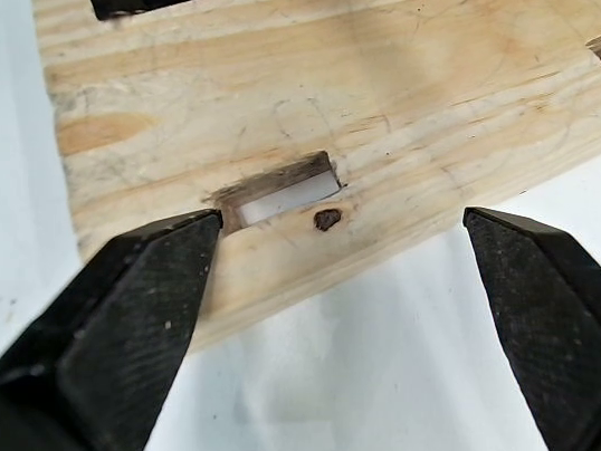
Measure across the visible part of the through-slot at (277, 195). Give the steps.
Actual span ~ 1.4 cm
Endpoints: (268, 170), (283, 211)
Span in the image = sqrt((283 - 268)**2 + (211 - 170)**2) = 44 px
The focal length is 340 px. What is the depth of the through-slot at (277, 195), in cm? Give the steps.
Distance = focal length * actual span / span in the image = 340 * 1.4 / 44 = 10.8 cm
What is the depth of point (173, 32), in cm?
12.7
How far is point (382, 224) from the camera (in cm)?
10.9
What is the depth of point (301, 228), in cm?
10.6
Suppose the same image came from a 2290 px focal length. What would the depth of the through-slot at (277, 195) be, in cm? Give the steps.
Distance = focal length * actual span / span in the image = 2290 * 1.4 / 44 = 72.9 cm
